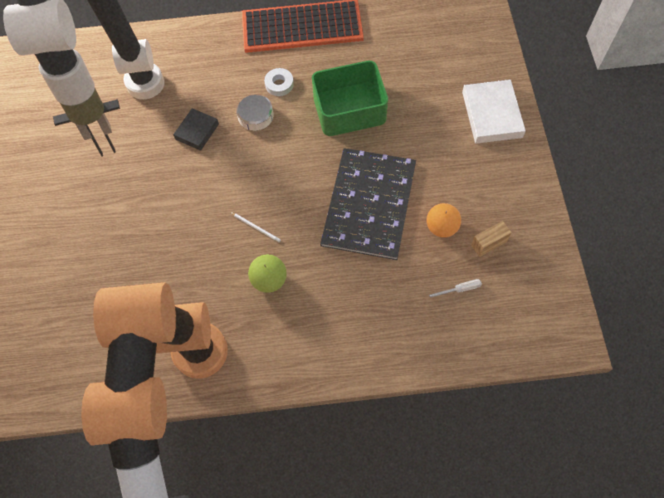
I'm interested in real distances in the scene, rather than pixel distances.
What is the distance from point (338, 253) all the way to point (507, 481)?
42.93 inches

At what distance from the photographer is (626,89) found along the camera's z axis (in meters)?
2.629

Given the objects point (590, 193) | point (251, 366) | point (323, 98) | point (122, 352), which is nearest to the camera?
point (122, 352)

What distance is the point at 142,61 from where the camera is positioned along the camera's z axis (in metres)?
1.500

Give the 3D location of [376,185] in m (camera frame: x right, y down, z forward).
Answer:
(0.100, -0.142, 1.470)

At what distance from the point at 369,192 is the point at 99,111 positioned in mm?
606

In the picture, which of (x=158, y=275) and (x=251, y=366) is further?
(x=158, y=275)

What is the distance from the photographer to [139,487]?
34.95 inches

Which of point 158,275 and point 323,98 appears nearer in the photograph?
point 158,275

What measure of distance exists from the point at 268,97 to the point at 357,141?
251mm

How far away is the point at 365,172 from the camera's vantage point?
1.485 metres

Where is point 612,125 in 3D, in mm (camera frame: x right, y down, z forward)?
(1099, -482, 2562)

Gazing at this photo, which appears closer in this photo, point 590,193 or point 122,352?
point 122,352

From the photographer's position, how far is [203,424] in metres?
2.146

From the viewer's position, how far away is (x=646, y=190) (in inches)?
96.13

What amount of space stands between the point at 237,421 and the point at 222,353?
92.1cm

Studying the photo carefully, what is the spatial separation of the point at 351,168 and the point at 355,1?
501mm

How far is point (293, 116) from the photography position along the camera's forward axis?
61.78 inches

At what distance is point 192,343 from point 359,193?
524 mm

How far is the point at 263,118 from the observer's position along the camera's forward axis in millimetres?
1528

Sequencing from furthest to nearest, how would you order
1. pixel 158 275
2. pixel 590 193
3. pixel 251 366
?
pixel 590 193 > pixel 158 275 > pixel 251 366

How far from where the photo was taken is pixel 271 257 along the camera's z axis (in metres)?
1.349

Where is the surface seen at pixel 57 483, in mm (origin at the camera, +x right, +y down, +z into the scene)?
(-874, 747, 2086)
